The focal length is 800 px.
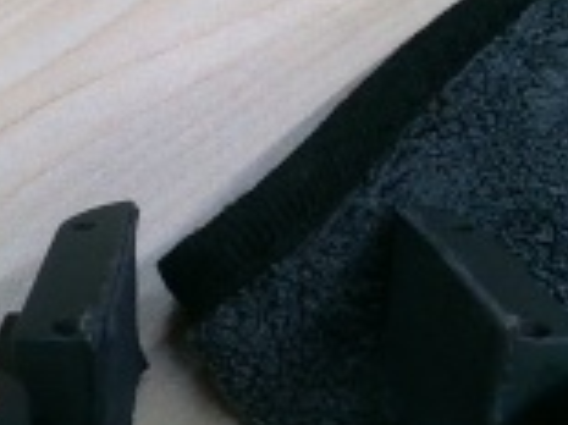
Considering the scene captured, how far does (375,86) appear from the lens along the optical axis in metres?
0.120

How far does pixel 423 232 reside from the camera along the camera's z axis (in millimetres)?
92

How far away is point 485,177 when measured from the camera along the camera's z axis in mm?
111

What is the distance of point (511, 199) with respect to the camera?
0.356 ft

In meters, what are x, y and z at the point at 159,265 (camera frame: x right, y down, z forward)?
(-0.015, 0.006, 0.095)

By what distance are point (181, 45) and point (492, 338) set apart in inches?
3.30

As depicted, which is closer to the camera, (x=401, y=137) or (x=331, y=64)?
(x=401, y=137)

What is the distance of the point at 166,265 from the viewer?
95 millimetres

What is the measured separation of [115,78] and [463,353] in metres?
0.079

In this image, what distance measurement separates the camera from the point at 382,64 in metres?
0.131

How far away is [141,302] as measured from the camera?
97 millimetres

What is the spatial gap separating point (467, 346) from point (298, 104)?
6.7cm

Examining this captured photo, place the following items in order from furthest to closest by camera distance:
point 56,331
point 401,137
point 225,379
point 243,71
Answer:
1. point 243,71
2. point 401,137
3. point 225,379
4. point 56,331

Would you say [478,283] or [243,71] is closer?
[478,283]

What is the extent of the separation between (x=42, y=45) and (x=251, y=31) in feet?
0.121

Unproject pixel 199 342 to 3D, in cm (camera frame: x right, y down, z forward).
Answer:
(-1.0, 1.5, 9.3)

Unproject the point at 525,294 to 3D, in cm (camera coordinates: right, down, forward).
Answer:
(2.3, 0.8, 8.0)

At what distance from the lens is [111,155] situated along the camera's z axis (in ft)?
0.412

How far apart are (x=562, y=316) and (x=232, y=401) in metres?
0.038

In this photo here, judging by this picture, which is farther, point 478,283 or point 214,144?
point 214,144

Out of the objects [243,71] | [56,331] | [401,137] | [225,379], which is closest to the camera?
[56,331]

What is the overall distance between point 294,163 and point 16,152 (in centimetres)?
4.7

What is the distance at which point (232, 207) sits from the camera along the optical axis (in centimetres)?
10.0
